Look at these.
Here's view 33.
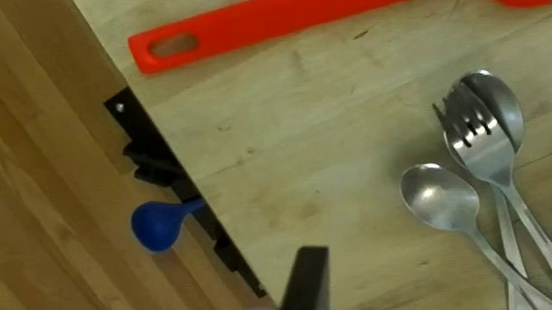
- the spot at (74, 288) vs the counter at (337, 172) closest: The counter at (337, 172)
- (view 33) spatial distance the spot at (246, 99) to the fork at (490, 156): 132mm
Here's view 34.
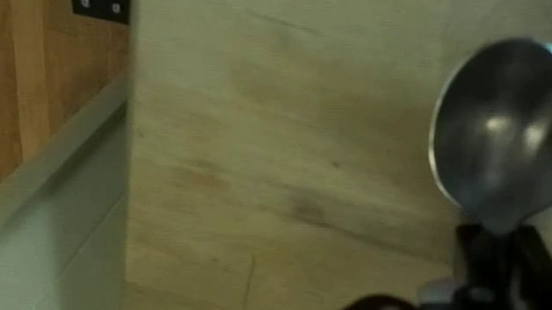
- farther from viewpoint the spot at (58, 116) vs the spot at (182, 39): The spot at (58, 116)
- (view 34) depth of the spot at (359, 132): 156mm
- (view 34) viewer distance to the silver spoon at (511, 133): 143mm
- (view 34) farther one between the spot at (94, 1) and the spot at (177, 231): The spot at (94, 1)
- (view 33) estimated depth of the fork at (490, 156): 329mm
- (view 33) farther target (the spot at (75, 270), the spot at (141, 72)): The spot at (75, 270)
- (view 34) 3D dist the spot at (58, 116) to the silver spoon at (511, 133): 1250mm
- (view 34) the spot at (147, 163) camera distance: 176mm
